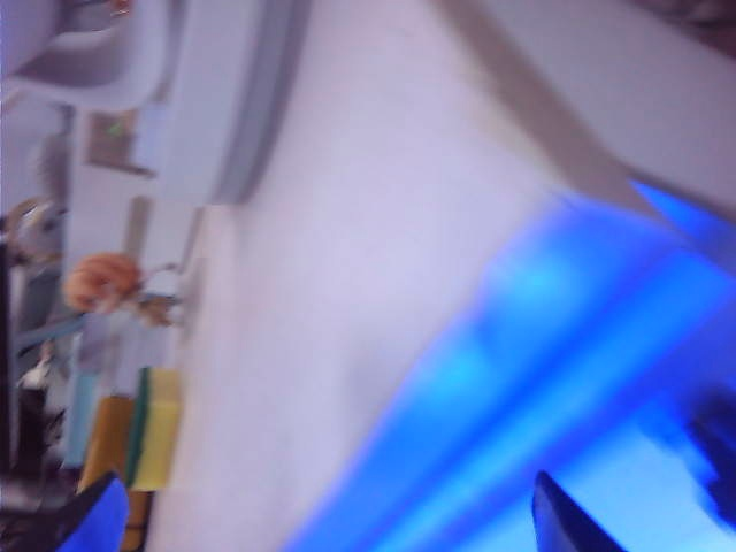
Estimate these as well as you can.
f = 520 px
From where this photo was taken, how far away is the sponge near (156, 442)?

410 millimeters

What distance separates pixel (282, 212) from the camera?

228 millimeters

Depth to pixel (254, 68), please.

248 millimeters

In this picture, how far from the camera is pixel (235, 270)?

309 millimeters

